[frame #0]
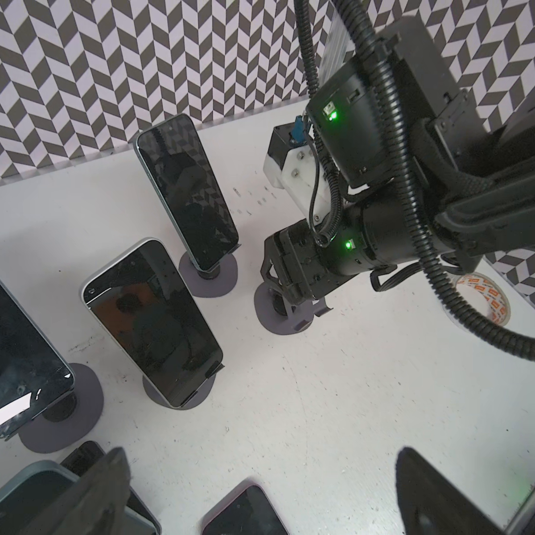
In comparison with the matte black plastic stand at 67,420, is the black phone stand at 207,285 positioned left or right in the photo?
right
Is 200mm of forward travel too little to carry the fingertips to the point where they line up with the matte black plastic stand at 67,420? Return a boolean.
false
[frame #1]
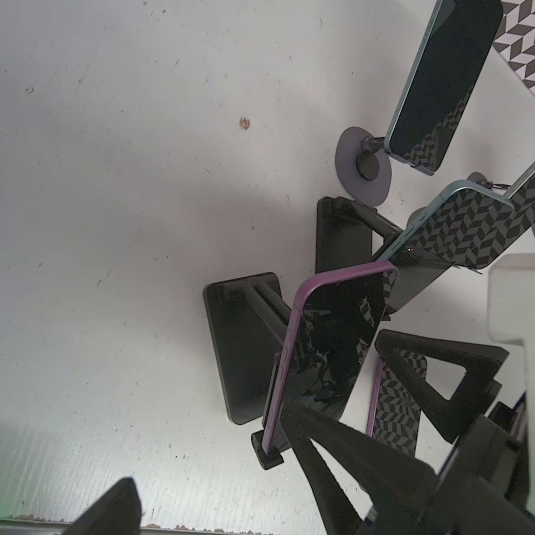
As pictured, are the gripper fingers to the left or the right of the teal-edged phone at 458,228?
left
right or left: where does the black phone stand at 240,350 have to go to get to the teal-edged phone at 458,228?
right
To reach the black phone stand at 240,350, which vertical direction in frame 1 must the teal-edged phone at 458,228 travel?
down
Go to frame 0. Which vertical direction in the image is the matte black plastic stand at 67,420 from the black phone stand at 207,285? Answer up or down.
down
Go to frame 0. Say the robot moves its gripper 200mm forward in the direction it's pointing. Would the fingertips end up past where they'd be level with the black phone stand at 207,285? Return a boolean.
false
